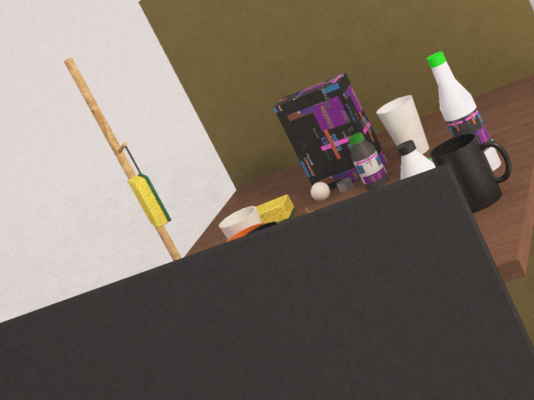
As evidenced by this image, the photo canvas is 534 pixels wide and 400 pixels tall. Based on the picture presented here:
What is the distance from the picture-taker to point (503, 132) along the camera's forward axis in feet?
6.863

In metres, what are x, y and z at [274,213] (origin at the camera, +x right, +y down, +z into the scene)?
(0.016, 0.029, 2.218)

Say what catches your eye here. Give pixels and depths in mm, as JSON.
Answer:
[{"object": "ball", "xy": [320, 191], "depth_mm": 2215}, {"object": "bottle", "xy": [367, 162], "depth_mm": 2126}]

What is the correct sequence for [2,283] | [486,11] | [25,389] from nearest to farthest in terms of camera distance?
[25,389] → [486,11] → [2,283]

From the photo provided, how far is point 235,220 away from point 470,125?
0.496 metres

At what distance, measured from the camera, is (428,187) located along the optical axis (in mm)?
1338

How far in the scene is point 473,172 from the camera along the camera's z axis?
5.750 feet

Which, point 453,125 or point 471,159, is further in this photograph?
point 453,125

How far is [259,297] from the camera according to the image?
147.6cm

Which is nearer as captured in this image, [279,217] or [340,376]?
[340,376]

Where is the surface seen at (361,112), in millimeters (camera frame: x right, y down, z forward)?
(198, -182, 2235)

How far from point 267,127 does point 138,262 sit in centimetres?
264.8

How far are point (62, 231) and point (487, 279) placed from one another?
5.489m

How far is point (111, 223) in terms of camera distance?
6.184m

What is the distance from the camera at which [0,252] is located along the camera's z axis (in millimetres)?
6935

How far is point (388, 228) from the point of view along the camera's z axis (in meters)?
1.377

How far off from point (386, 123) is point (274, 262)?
0.823 metres

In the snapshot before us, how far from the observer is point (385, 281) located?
4.623ft
